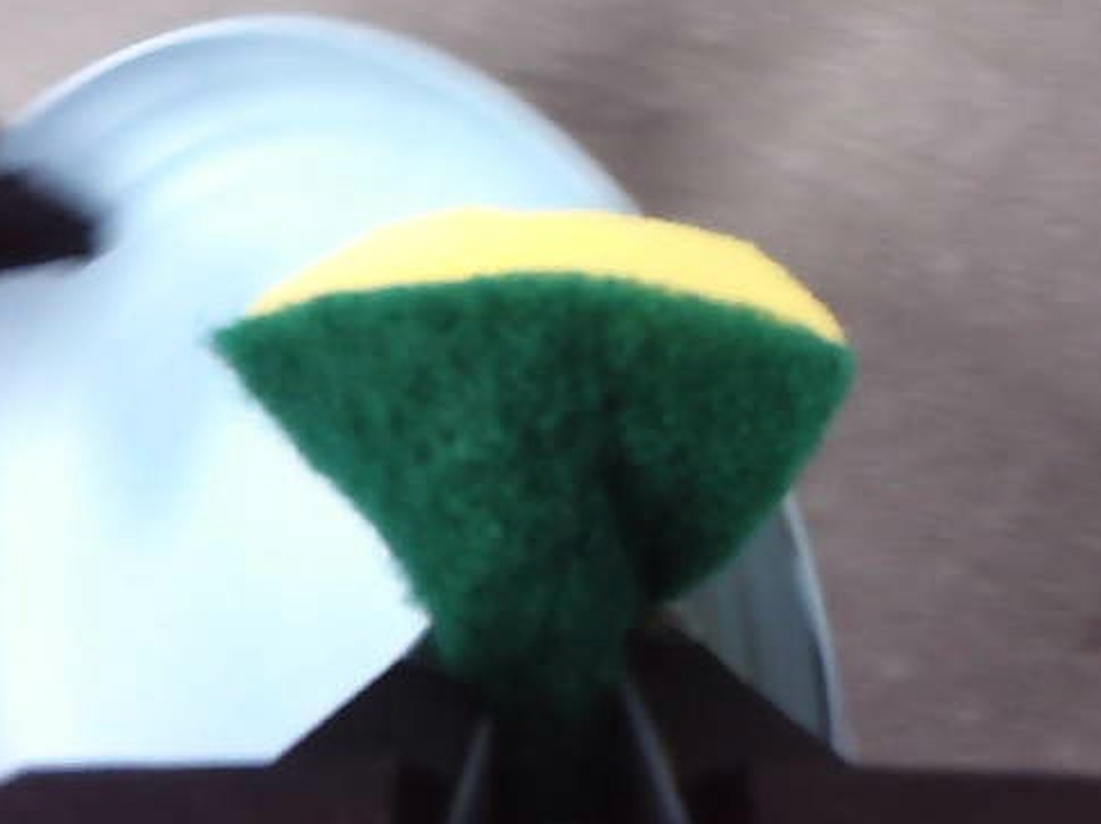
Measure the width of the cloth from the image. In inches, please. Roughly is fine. 2 inches.
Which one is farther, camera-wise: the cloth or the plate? The plate.
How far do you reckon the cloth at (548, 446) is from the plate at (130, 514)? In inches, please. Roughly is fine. 6 inches.
